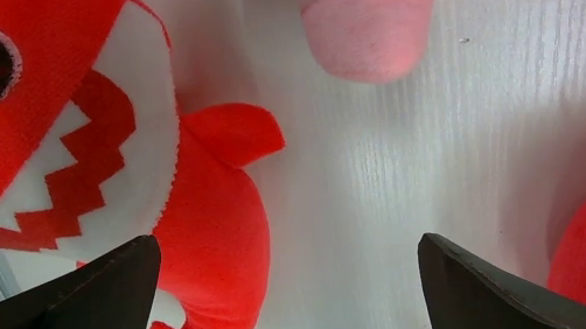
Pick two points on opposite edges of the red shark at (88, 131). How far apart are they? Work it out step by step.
True size ≈ 9.8 cm
Edges: (28, 250), (150, 10)
Apparent size = √((150 - 28)² + (250 - 10)²) = 269 px
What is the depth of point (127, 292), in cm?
12.2
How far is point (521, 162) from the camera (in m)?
0.224
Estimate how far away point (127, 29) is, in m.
0.156
